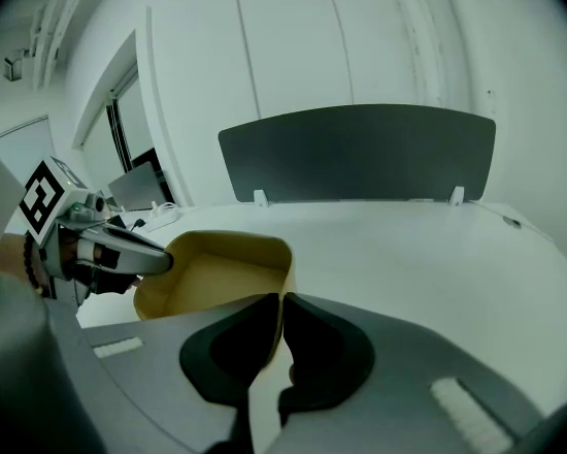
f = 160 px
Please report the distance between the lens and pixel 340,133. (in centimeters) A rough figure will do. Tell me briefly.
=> The z-distance from the camera to pixel 340,133 is 32 centimeters.
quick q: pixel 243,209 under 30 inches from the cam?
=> yes
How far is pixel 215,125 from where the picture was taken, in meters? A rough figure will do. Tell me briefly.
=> From where the picture was taken, pixel 215,125 is about 0.50 meters away.
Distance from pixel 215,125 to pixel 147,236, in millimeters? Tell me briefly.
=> In the real scene, pixel 147,236 and pixel 215,125 are separated by 492 millimeters, point to point.
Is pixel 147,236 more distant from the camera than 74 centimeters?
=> no
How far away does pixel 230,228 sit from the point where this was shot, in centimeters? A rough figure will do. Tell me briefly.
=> Pixel 230,228 sits 42 centimeters from the camera.
